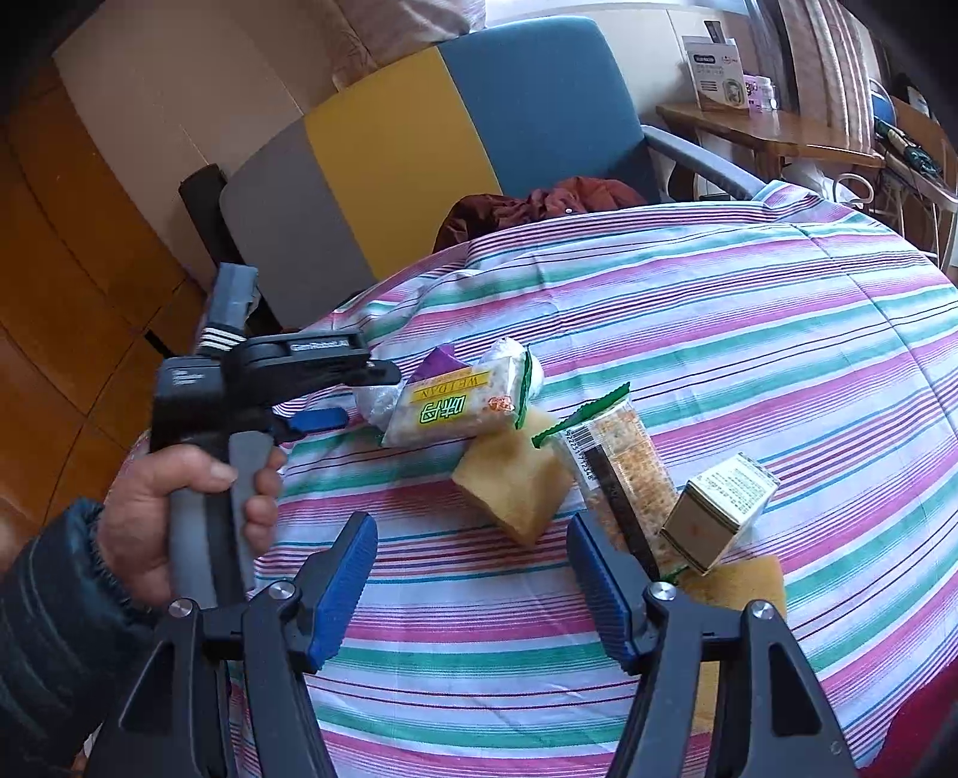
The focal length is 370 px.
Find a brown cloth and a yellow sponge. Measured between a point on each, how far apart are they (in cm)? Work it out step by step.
Brown cloth: at (477, 214), depth ≈ 53.0 cm
Yellow sponge: at (517, 482), depth ≈ 19.1 cm
Offset across the image ≈ 36.1 cm
Depth offset = 53.0 - 19.1 = 33.9 cm
Distance = sqrt(offset across the image^2 + depth offset^2) = sqrt(36.1^2 + 33.9^2) = 49.5 cm
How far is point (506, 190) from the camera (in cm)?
71.3
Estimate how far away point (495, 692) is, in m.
0.152
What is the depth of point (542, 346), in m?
0.290
